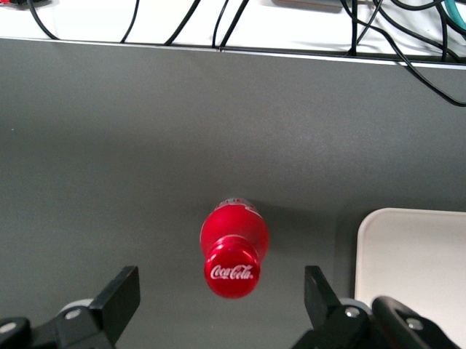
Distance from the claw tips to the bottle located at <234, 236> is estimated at 2 centimeters.
